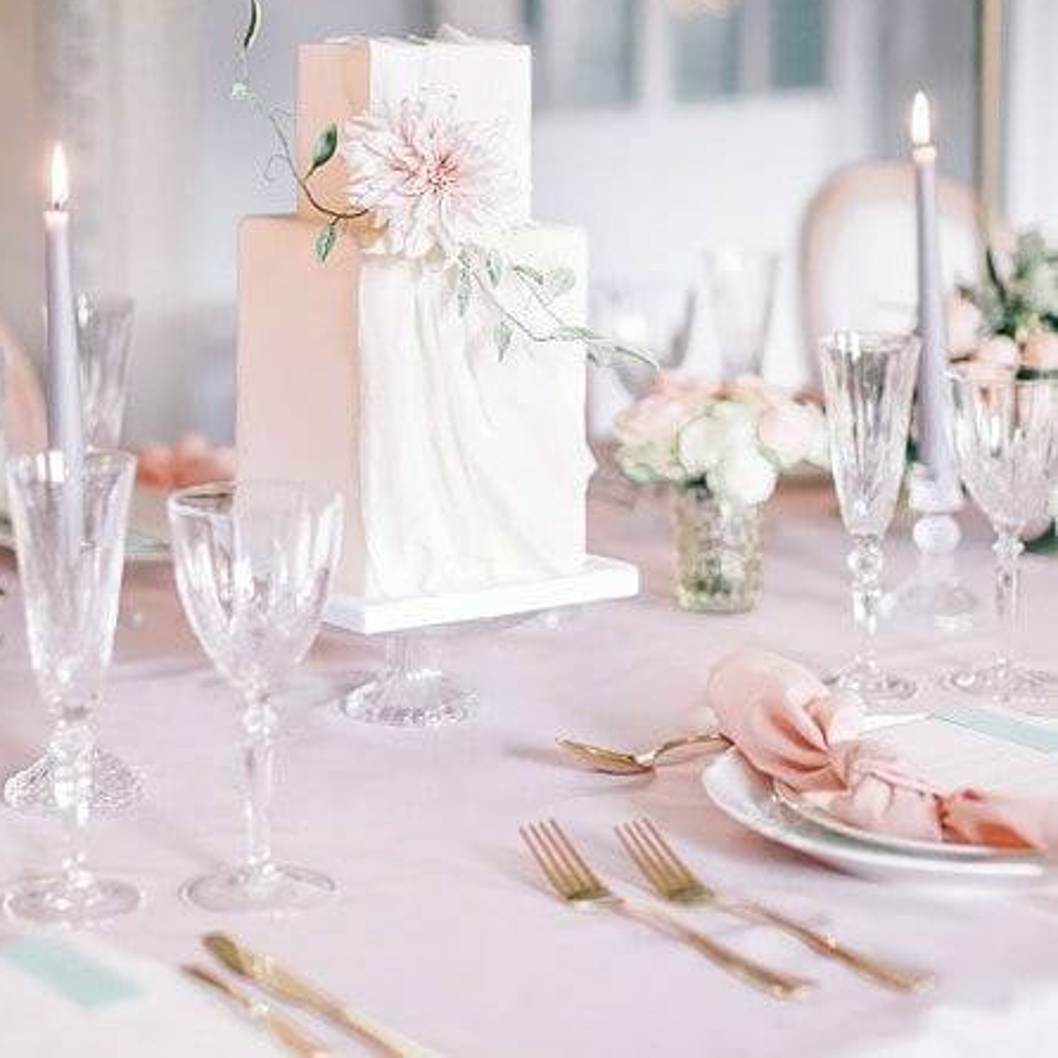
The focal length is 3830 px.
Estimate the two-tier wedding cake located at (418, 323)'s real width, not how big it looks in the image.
Approximately 0.6 feet.

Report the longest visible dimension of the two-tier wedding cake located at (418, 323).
Approximately 0.9 feet.

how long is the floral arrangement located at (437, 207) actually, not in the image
Approximately 0.8 feet.

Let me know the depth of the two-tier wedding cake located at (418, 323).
Approximately 6.3 feet.

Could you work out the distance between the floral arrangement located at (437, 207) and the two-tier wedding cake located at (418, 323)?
Approximately 0.2 feet.

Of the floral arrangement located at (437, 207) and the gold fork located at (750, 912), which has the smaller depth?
The gold fork.

